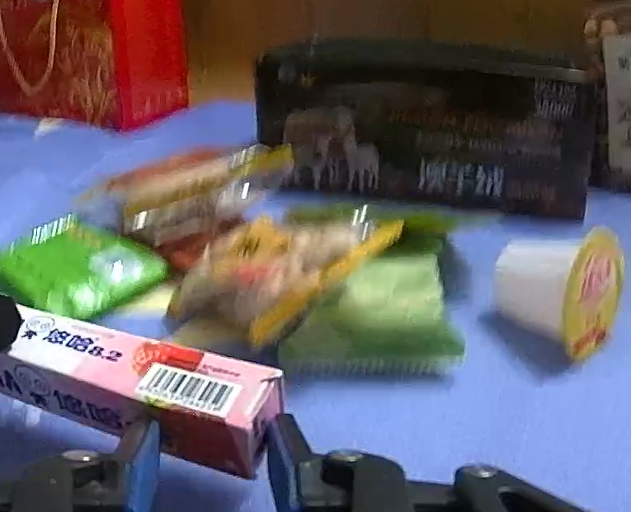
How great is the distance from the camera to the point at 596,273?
21.0 centimetres

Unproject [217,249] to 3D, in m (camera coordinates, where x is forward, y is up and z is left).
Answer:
(0.244, 0.003, 0.039)

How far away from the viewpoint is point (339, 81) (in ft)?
1.111

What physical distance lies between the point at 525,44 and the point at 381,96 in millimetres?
209

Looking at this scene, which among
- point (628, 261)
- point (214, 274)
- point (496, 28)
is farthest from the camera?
point (496, 28)

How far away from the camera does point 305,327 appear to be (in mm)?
211

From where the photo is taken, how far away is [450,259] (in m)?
0.287

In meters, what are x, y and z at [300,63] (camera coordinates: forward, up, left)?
(0.341, 0.110, 0.006)

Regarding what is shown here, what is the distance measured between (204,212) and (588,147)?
0.686 ft

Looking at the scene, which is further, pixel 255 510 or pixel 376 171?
pixel 376 171

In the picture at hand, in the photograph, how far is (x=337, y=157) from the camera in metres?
0.357

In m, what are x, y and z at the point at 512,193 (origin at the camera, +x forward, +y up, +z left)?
(0.333, 0.035, -0.112)

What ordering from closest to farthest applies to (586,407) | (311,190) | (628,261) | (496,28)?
(586,407) < (628,261) < (311,190) < (496,28)

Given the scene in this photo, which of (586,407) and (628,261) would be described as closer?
(586,407)

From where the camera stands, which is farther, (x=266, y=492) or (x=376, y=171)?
(x=376, y=171)

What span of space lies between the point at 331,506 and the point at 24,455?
0.129 m

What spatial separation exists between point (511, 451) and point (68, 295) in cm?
18.1

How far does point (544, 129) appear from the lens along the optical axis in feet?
1.028

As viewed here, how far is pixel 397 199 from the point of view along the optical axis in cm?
35.6

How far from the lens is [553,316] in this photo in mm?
208

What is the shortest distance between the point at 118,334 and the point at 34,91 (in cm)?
48.8

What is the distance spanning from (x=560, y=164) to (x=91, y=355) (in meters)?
0.266

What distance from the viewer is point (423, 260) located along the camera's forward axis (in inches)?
9.65
